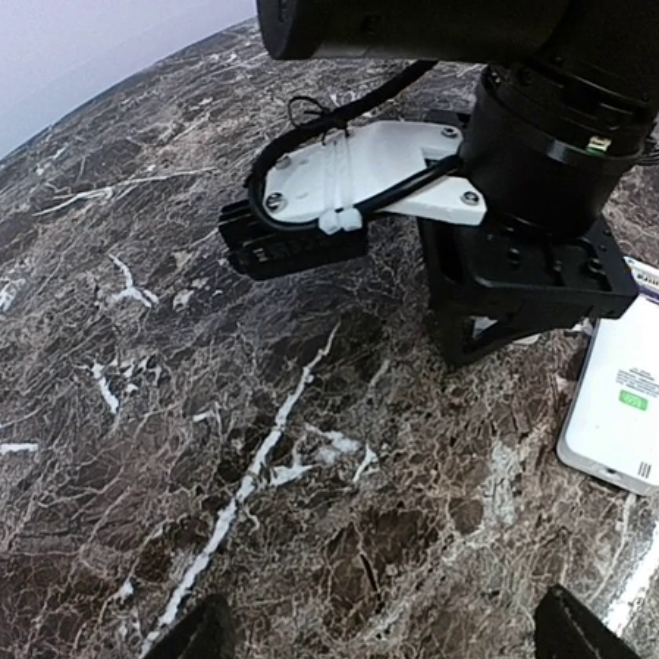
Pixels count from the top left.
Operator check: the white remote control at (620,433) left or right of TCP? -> right
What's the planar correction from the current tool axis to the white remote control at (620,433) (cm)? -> 10.7 cm right, 3.1 cm down
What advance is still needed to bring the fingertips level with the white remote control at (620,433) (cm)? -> approximately 11.2 cm
